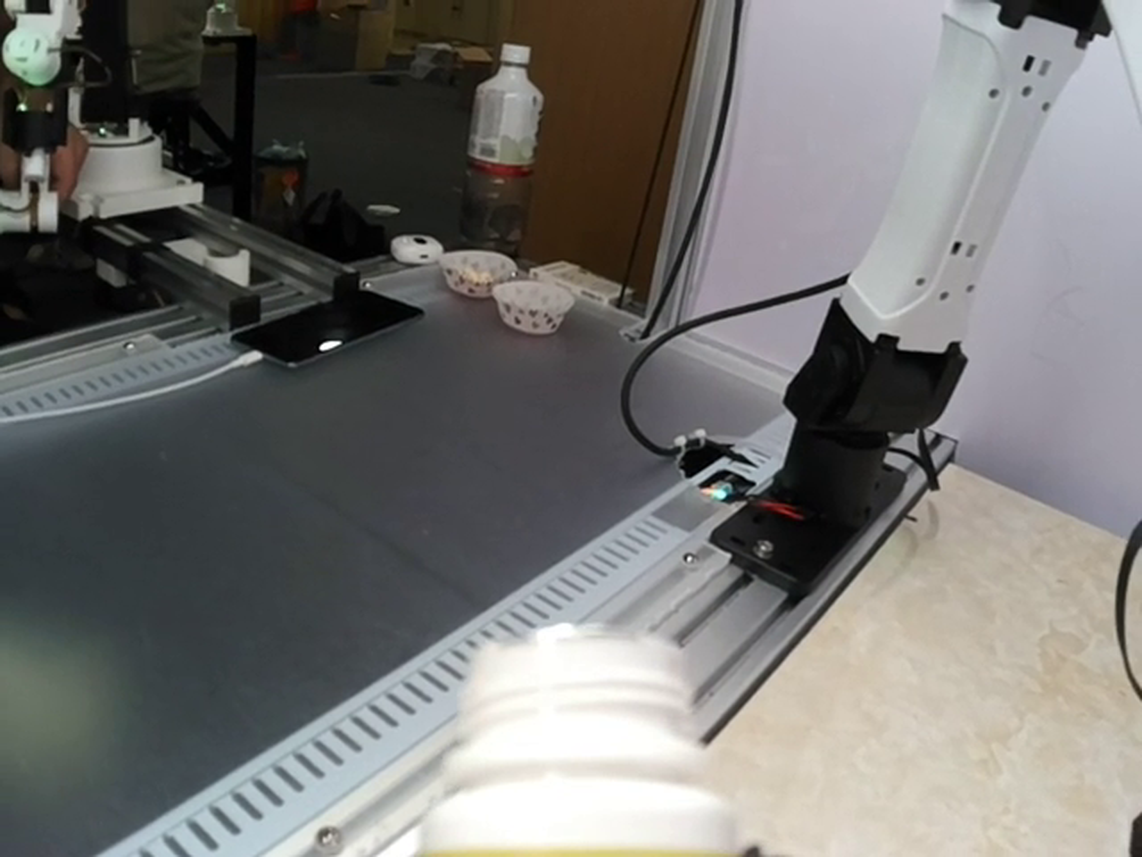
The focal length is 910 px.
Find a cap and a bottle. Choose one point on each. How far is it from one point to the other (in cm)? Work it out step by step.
Cap: at (518, 54), depth ~ 91.7 cm
Bottle: at (509, 102), depth ~ 92.2 cm
Difference in the image plane ~ 5.3 cm
Depth difference = 92.2 - 91.7 = 0.5 cm
Straight-line distance = sqrt(difference in the image plane**2 + depth difference**2) = sqrt(5.3**2 + 0.5**2) = 5.3 cm
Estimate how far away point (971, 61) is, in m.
0.408
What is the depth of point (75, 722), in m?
0.356
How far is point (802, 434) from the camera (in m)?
0.572
